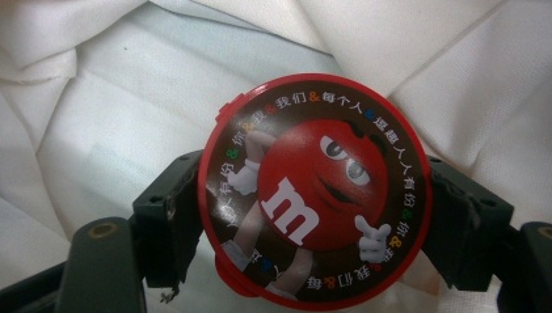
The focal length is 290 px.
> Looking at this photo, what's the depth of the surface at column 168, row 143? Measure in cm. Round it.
15 centimeters.
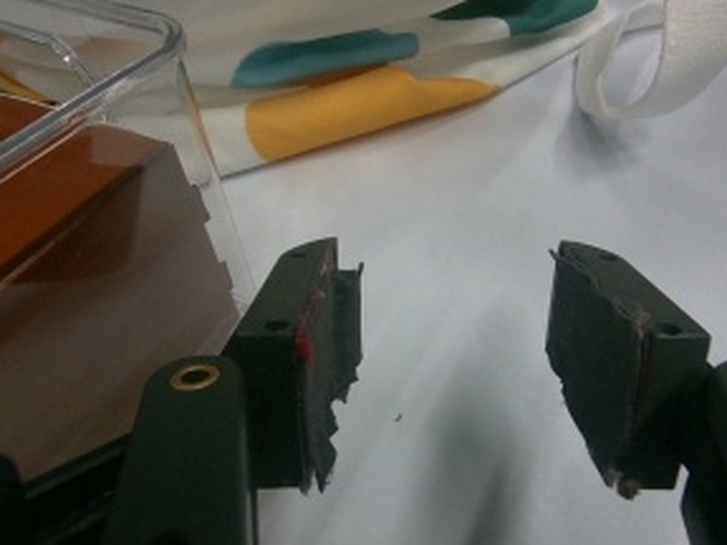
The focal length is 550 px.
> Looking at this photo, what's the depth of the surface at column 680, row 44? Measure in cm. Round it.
14 centimeters.
